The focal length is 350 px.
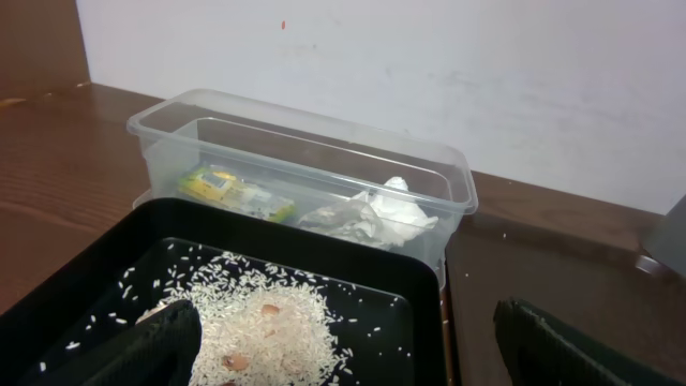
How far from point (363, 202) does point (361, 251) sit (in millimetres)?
49

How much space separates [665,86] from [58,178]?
2.687 ft

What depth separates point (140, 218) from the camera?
306mm

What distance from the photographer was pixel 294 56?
1.858 feet

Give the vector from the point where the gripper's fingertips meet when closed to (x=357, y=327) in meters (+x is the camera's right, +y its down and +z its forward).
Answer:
(0.011, 0.078, 0.194)

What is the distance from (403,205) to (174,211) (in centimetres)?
21.2

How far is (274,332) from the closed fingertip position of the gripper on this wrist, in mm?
193

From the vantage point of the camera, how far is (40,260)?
29.2 cm

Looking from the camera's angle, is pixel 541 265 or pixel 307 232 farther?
pixel 541 265

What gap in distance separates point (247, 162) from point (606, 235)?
518mm

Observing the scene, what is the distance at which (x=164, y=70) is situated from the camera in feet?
2.002

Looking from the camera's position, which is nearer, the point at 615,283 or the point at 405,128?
the point at 615,283

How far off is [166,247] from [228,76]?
1.224 ft

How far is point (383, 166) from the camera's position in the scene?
417mm

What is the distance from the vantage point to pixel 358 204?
304 millimetres

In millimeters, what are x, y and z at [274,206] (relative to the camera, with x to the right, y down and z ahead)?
(-68, 12, 334)

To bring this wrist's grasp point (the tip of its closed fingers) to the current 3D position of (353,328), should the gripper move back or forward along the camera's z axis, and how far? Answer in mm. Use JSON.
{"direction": "forward", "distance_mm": 192}

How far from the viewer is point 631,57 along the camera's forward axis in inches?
19.64

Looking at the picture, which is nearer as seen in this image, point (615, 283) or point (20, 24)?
point (615, 283)

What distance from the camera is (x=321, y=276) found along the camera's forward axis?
1.084 feet

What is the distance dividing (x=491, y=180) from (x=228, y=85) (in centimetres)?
48.3

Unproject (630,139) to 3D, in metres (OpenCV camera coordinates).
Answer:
(0.458, -0.087, 0.553)

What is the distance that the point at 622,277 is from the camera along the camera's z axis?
422 mm

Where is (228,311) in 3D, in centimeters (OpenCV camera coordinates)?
(-9.3, 9.4, 27.7)

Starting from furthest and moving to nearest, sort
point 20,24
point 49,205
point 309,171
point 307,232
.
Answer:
1. point 20,24
2. point 49,205
3. point 307,232
4. point 309,171

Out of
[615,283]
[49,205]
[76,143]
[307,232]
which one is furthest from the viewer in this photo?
[76,143]

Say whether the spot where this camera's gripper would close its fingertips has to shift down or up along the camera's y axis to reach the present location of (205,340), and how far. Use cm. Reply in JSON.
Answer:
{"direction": "down", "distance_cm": 7.4}
